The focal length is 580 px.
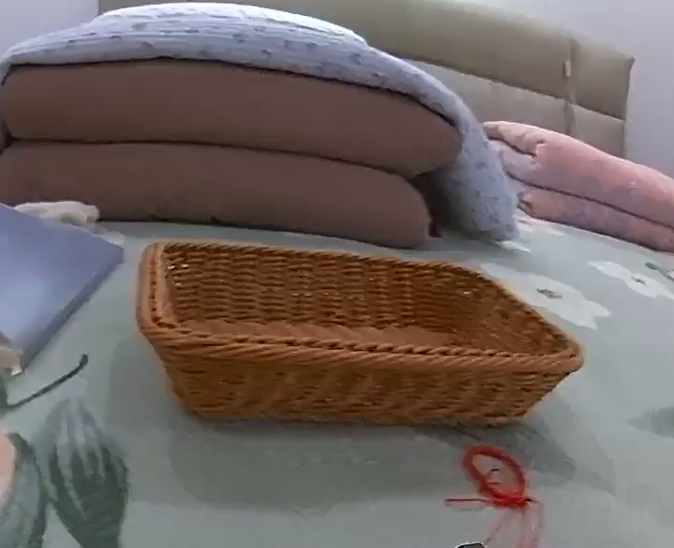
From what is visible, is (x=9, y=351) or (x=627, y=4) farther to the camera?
(x=627, y=4)

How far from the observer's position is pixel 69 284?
44.3 cm

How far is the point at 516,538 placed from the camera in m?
0.273

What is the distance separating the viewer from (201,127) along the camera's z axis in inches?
28.16

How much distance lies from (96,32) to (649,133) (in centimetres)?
223.2

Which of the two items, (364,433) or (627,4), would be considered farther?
(627,4)

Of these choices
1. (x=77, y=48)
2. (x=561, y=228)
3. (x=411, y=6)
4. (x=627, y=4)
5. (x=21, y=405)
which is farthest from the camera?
(x=627, y=4)

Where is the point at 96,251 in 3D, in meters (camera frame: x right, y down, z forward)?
(-0.232, -0.026, 0.530)

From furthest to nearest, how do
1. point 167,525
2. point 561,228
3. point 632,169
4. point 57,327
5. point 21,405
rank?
point 632,169, point 561,228, point 57,327, point 21,405, point 167,525

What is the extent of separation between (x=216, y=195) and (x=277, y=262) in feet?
0.995

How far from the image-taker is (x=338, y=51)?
74.6 cm

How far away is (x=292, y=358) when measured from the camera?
0.939 ft

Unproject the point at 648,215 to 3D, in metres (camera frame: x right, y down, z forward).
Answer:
(0.866, -0.194, 1.435)

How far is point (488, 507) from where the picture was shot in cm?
29.5

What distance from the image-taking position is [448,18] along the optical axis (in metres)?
1.761

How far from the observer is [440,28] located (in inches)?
69.61

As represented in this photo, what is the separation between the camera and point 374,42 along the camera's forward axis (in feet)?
5.736

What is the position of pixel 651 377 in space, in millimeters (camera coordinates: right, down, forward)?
(332, 88, 533)

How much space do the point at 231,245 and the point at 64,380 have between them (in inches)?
6.71

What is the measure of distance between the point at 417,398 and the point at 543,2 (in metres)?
2.113

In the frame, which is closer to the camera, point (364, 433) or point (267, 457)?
point (267, 457)

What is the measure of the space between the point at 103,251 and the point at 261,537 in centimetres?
38.7

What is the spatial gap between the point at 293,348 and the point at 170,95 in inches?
20.30
